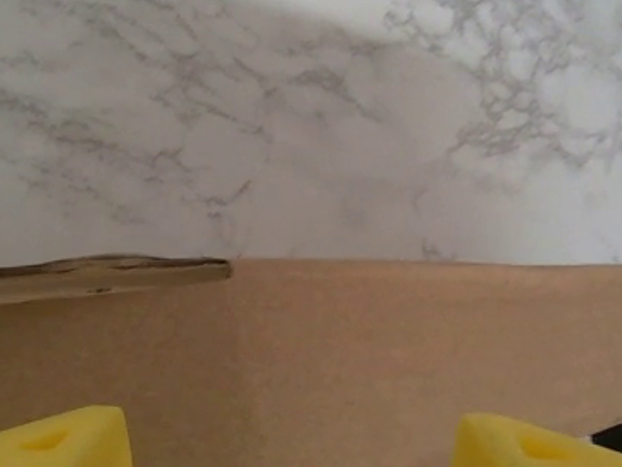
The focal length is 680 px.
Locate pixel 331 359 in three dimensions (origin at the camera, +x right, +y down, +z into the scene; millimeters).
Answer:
(4, 26, 140)

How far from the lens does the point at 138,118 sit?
0.291m

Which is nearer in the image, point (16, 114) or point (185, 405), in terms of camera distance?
point (185, 405)

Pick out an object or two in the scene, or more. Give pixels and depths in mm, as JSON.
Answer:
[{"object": "cardboard", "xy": [428, 357], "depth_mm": 155}]

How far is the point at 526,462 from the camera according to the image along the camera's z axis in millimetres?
76

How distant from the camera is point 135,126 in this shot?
290 mm

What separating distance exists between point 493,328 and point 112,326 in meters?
0.096

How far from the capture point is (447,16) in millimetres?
435

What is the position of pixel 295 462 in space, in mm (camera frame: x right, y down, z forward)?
(-3, 44, 130)

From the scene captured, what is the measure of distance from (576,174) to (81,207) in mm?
390

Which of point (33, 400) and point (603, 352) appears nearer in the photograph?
point (33, 400)

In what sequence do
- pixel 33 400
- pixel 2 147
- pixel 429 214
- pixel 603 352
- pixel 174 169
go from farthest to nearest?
pixel 429 214 > pixel 174 169 > pixel 2 147 > pixel 603 352 > pixel 33 400

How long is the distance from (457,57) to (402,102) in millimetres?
66

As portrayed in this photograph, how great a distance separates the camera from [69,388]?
120 mm

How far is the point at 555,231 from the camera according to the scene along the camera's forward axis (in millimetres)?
497

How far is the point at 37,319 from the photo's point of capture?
12.0cm

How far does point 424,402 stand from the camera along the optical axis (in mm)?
152

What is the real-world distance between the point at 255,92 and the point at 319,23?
0.062m
